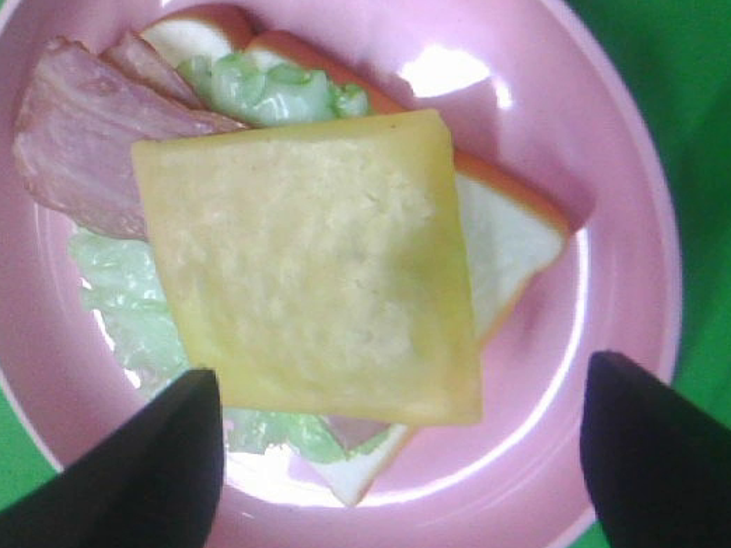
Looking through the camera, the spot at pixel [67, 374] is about 0.239m away.
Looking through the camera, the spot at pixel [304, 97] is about 0.176m away.
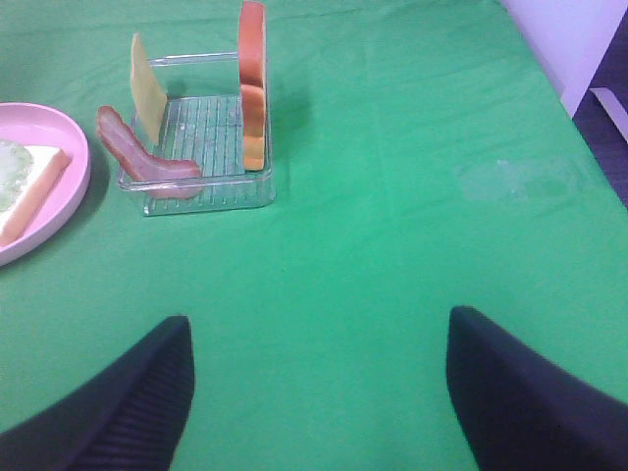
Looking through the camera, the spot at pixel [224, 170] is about 0.491m away.
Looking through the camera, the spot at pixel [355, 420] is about 0.338m away.
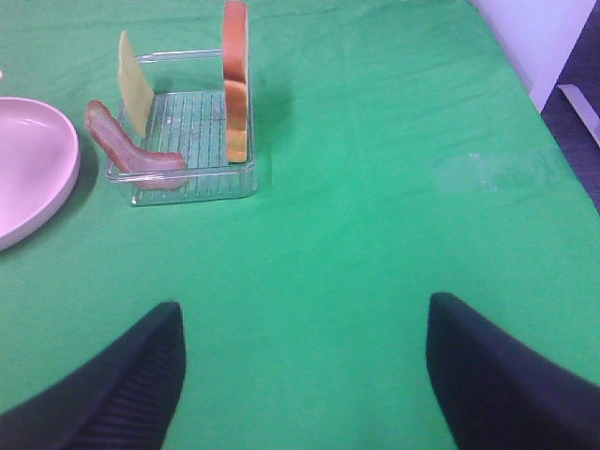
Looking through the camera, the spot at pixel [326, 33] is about 0.637m away.
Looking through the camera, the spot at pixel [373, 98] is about 0.550m away.
